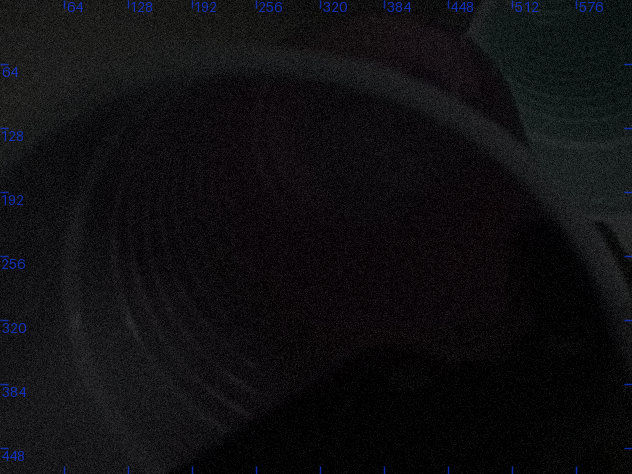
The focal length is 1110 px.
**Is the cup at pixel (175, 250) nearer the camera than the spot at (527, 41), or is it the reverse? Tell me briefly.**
The cup at pixel (175, 250) is the nearer one.

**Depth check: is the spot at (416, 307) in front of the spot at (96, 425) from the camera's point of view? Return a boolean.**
false

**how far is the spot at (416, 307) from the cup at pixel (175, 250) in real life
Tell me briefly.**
roughly 5.1 centimeters

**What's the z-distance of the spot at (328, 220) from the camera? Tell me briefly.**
Around 23.4 centimeters.

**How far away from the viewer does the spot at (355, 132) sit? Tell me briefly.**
23.5 centimeters or so.

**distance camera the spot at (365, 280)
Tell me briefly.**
22.9 centimeters from the camera.

